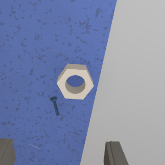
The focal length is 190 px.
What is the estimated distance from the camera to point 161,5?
0.210 m

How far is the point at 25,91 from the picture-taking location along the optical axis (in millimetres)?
243

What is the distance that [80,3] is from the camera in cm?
20.4

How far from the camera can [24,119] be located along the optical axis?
260 mm

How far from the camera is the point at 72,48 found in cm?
22.4

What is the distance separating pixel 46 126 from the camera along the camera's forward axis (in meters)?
0.266

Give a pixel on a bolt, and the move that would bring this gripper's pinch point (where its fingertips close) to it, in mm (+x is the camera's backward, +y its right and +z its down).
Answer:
(55, 106), offset (-123, -21, -13)

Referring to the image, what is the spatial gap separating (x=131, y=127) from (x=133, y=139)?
0.023m

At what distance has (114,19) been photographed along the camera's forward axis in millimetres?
213

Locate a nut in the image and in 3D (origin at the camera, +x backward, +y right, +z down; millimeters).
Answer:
(73, 90), at (-233, -11, 10)

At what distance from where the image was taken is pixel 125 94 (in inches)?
9.93

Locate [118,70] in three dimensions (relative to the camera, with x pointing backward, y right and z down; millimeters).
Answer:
(-238, 46, -15)

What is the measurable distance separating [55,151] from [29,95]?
10.2 centimetres

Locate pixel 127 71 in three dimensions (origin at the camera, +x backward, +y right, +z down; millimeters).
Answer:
(-239, 58, -14)
